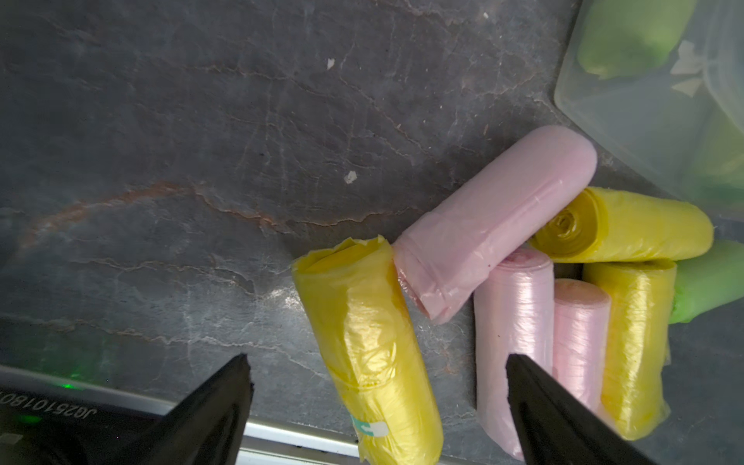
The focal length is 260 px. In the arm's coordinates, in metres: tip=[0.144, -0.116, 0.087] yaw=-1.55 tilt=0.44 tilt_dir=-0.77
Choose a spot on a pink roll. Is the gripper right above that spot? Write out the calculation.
Pink roll: pixel (461, 239)
Going straight down, the gripper lands at: (355, 329)
Gap right in the picture ≈ 0.057 m
Gap up in the picture ≈ 0.036 m
Picture right, in the arm's axes = (cos(yaw), sin(yaw)) = (cos(-1.55), sin(-1.55)) = (0.021, -1.000)
Picture up, in the arm's axes = (-sin(yaw), cos(yaw)) = (1.000, 0.021)
Move = gap right * picture right + gap up * picture up = 0.057 * (0.021, -1.000) + 0.036 * (1.000, 0.021) = (0.037, -0.056) m
Target = tip + move = (0.144, -0.116) + (0.037, -0.056) = (0.181, -0.172) m
Distance to move = sqrt(0.037^2 + (-0.056)^2) = 0.067 m
Lined up (within 0.02 m)? 0.067 >= 0.02, so no
